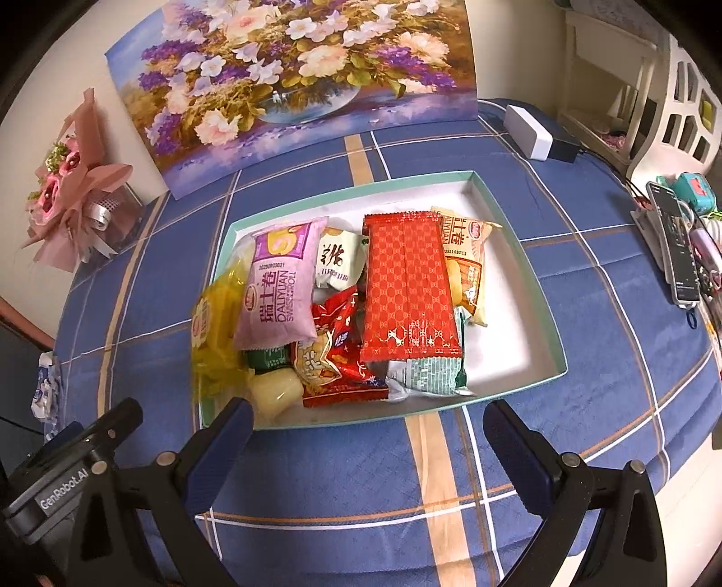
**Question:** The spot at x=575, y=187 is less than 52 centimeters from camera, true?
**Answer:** yes

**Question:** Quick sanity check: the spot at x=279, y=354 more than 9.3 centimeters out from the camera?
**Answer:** yes

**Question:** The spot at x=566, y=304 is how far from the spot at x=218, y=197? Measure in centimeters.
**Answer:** About 50.2 centimeters apart.

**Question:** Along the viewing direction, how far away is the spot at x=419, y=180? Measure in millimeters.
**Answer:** Close to 270 millimeters.

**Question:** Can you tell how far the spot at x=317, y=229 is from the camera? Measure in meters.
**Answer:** Looks like 0.197 meters.

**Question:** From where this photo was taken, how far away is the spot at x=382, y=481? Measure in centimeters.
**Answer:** The depth is 17.9 centimeters.

